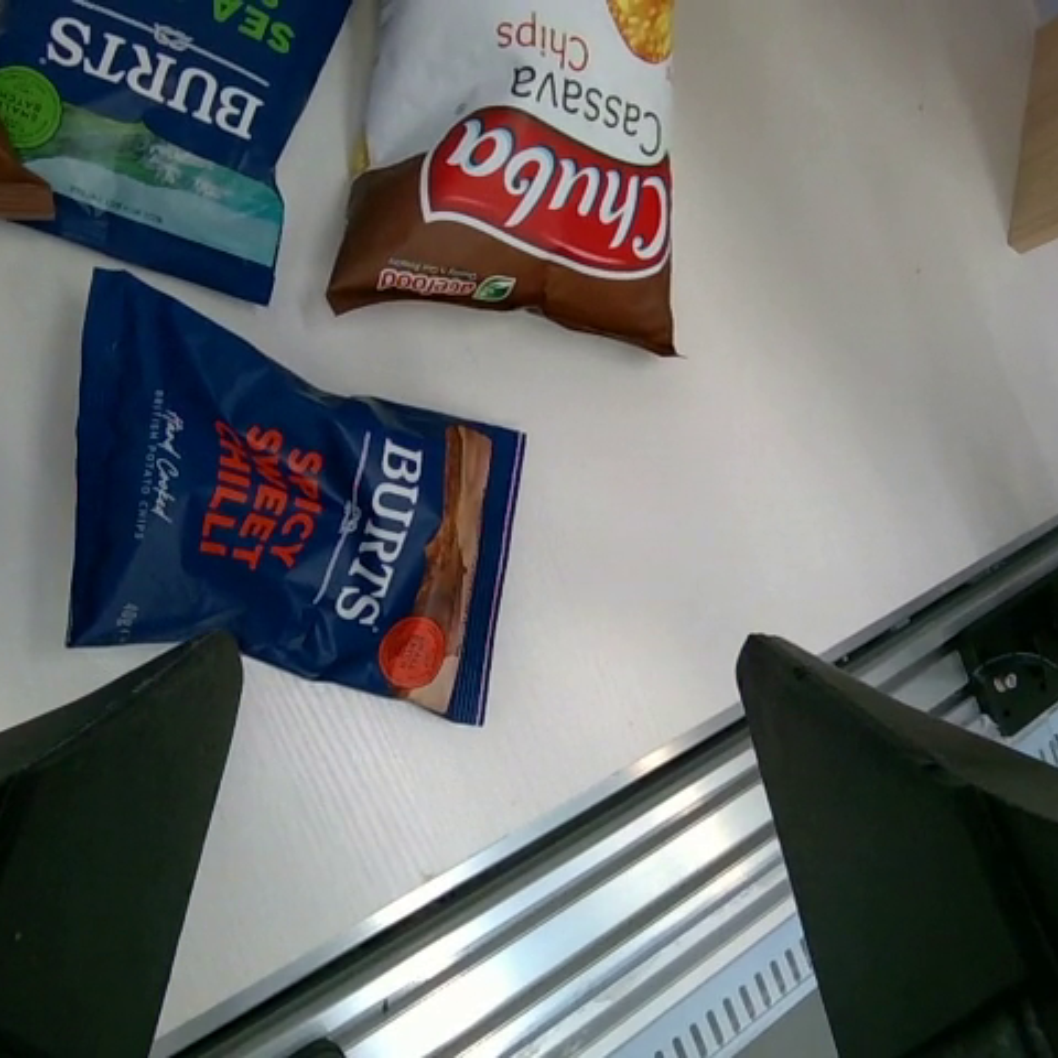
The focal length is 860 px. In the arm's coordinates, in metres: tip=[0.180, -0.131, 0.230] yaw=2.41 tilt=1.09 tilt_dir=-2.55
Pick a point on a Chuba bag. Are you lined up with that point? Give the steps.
Chuba bag: at (525, 177)
Where the gripper would land, going straight down: (271, 669)
Gap right in the image ≈ 0.083 m
Gap up in the image ≈ 0.204 m
Image right, in the arm's axes = (cos(yaw), sin(yaw)) = (cos(2.41), sin(2.41)) = (-0.744, 0.668)
Image up, in the arm's axes = (-sin(yaw), cos(yaw)) = (-0.668, -0.744)
Move = gap right × image right + gap up × image up = 0.083 × (-0.744, 0.668) + 0.204 × (-0.668, -0.744) = (-0.198, -0.096) m
New position = tip + move = (0.180, -0.131) + (-0.198, -0.096) = (-0.018, -0.227) m
Distance to move = √((-0.198)² + (-0.096)²) = 0.220 m
Lined up (within 0.02 m)? 0.220 ≥ 0.02, so no
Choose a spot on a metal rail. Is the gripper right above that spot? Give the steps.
Metal rail: at (721, 884)
Where the gripper would land, going straight down: (271, 669)
Gap right in the image ≈ 0.226 m
Gap up in the image ≈ -0.102 m
Image right, in the arm's axes = (cos(yaw), sin(yaw)) = (cos(2.41), sin(2.41)) = (-0.744, 0.668)
Image up, in the arm's axes = (-sin(yaw), cos(yaw)) = (-0.668, -0.744)
Move = gap right × image right + gap up × image up = 0.226 × (-0.744, 0.668) + (-0.102) × (-0.668, -0.744) = (-0.100, 0.227) m
New position = tip + move = (0.180, -0.131) + (-0.100, 0.227) = (0.080, 0.096) m
Distance to move = √((-0.100)² + 0.227²) = 0.248 m
Lined up (within 0.02 m)? 0.248 ≥ 0.02, so no
